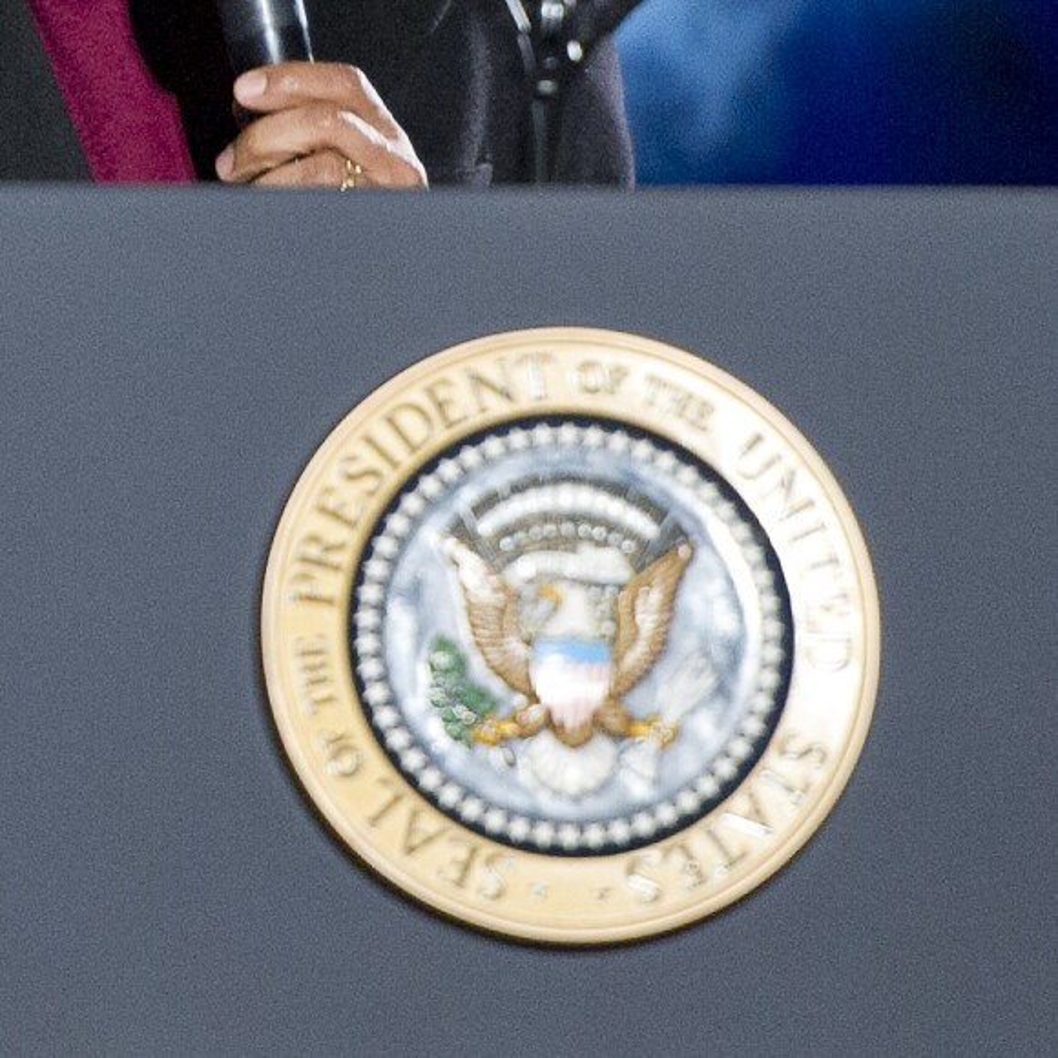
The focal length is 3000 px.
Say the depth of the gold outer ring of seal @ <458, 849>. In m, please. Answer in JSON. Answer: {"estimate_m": 1.72}
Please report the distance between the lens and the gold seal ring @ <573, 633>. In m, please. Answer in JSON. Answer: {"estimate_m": 1.74}
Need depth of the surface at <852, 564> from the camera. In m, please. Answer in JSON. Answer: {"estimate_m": 1.75}
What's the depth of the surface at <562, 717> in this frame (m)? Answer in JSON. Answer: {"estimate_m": 1.74}
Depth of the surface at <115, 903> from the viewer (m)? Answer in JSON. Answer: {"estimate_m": 1.72}
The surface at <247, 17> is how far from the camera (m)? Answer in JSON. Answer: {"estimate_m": 2.15}
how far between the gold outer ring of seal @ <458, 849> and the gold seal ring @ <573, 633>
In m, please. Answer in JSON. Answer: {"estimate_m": 0.14}
